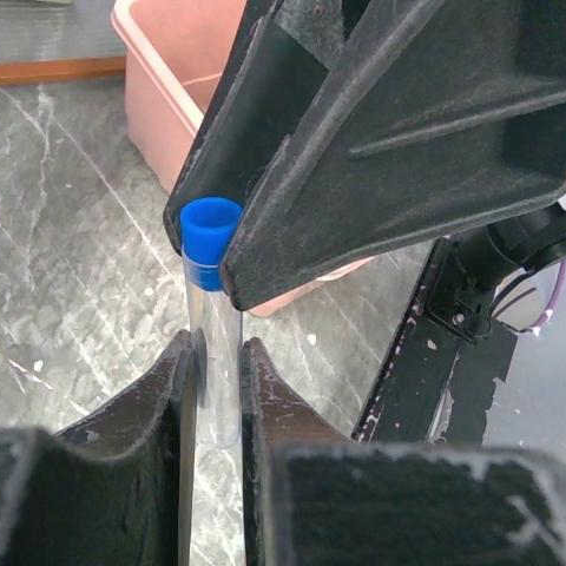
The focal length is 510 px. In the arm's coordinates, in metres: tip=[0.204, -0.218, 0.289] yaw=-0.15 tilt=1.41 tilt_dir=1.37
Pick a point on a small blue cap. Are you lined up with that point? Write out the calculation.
Small blue cap: pixel (210, 215)
Spot straight below the gripper: (224, 345)
Gap right in the picture ≈ -0.017 m
Gap up in the picture ≈ 0.007 m
Picture right, in the arm's axes = (cos(yaw), sin(yaw)) = (cos(-0.15), sin(-0.15)) = (0.989, -0.149)
Picture up, in the arm's axes = (-sin(yaw), cos(yaw)) = (0.149, 0.989)
Move = gap right * picture right + gap up * picture up = -0.017 * (0.989, -0.149) + 0.007 * (0.149, 0.989) = (-0.016, 0.009) m
Goal = tip + move = (0.204, -0.218) + (-0.016, 0.009) = (0.188, -0.209) m
Length of the move = sqrt((-0.016)^2 + 0.009^2) = 0.018 m
Lined up (within 0.02 m)? 0.018 < 0.02, so yes
